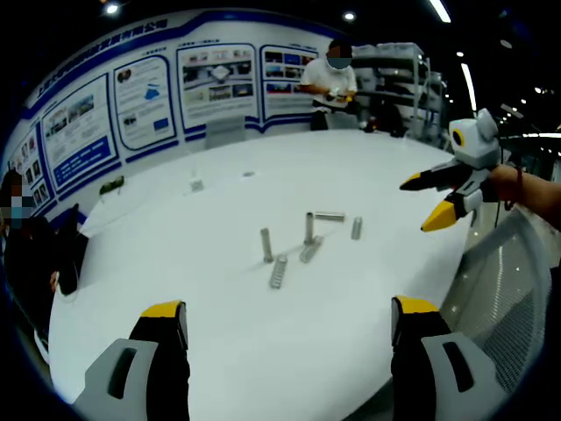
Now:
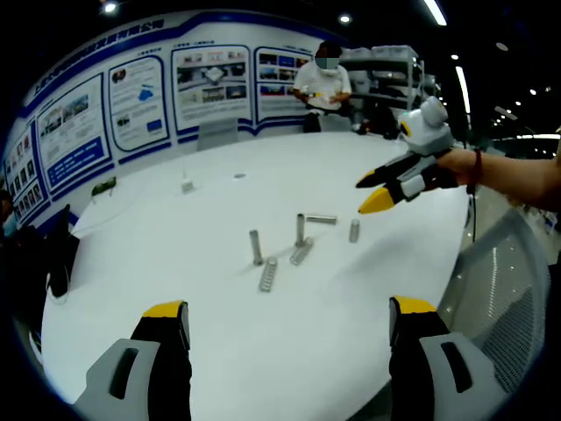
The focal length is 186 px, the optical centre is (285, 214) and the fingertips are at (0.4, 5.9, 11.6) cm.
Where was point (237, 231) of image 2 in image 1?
[247, 229]
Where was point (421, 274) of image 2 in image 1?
[424, 272]
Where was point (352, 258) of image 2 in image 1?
[359, 256]
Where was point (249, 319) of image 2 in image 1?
[258, 315]
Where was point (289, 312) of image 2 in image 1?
[298, 309]
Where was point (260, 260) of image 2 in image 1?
[270, 257]
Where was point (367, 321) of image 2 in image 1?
[371, 318]
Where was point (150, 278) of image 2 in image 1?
[156, 276]
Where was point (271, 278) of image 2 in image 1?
[281, 275]
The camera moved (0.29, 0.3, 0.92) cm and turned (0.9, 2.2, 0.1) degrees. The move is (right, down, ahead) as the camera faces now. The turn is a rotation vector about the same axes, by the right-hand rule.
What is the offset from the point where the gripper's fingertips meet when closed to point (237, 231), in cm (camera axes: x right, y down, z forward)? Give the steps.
Match in image 1: (247, 229)
Lens distortion: small
With the camera's turn undone = (247, 229) rotated by (-0.9, -2.2, -0.1) degrees = (239, 232)
Disparity in x = 239 - 237 = 2 px, too small to triangulate
Estimated depth ≈ 34.4 cm
Right of the camera = (x - centre x) · depth / focal length = (237 - 285) · 34.4 / 186 = -8.9 cm
Down from the camera = (y - centre y) · depth / focal length = (231 - 214) · 34.4 / 186 = 3.1 cm
From the fingertips = (right, down, depth) - fingertips = (-8.9, 3.1, 34.4) - (0.4, 5.9, 11.6) = (-9.3, -2.8, 22.8) cm
Is that point where the fingertips would close? no
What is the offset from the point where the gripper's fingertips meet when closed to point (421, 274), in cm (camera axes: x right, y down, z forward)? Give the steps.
Match in image 1: (424, 272)
Lens distortion: too large to triangulate
Estimated depth ≈ 23.0 cm
Right of the camera ≈ 22.0 cm
Down from the camera ≈ 9.6 cm
From the fingertips = (right, down, depth) - fingertips = (22.0, 9.6, 23.0) - (0.4, 5.9, 11.6) = (21.6, 3.7, 11.4) cm
Is that point where the fingertips would close? no
